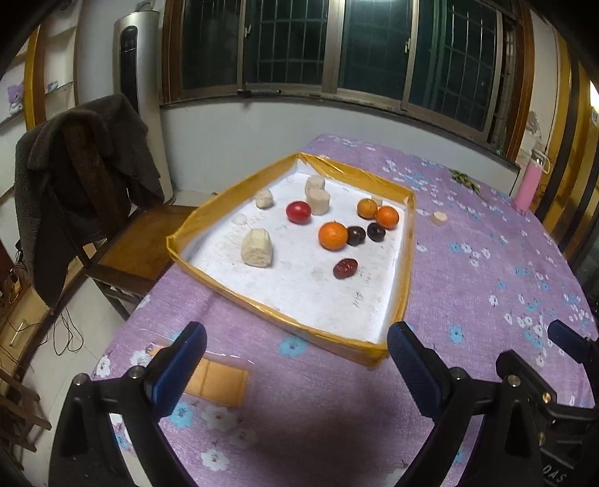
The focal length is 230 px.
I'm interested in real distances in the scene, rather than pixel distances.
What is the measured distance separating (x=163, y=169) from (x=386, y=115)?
169.5 centimetres

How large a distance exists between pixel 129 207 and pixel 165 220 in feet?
0.77

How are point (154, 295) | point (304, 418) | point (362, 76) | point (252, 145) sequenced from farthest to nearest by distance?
point (252, 145), point (362, 76), point (154, 295), point (304, 418)

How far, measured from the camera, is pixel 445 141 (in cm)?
105.4

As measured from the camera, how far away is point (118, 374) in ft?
0.45

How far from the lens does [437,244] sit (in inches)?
12.08

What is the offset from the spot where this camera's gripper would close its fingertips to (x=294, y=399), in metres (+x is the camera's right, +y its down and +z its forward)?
(-0.001, 0.074, 0.021)

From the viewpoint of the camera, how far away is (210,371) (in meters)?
0.16

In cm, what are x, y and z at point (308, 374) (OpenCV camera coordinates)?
(1.0, 9.4, 16.9)

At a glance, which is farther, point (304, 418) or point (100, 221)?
point (100, 221)

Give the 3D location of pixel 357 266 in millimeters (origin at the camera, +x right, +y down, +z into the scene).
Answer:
(68, 10, 247)

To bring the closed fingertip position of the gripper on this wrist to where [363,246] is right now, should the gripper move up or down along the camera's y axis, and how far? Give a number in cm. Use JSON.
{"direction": "up", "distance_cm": 4.9}

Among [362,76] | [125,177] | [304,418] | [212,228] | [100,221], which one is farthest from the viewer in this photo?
[362,76]

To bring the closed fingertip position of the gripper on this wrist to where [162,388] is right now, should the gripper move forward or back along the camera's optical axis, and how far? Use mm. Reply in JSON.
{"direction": "back", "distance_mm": 70}

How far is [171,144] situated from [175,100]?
402mm

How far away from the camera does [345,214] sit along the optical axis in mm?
336

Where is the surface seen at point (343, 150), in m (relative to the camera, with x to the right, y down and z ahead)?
(0.132, -0.298, 0.578)

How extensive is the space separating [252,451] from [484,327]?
0.28 metres

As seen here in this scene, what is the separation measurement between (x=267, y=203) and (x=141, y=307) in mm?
212

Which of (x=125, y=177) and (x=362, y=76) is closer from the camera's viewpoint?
(x=125, y=177)

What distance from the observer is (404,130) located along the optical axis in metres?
1.11

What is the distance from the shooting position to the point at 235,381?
0.16 meters

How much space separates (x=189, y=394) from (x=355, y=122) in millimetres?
1462

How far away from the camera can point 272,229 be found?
11.36 inches

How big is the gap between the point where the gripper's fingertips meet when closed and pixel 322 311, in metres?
0.08

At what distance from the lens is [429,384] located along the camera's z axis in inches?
2.53

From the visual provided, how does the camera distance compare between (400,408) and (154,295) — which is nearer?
(400,408)
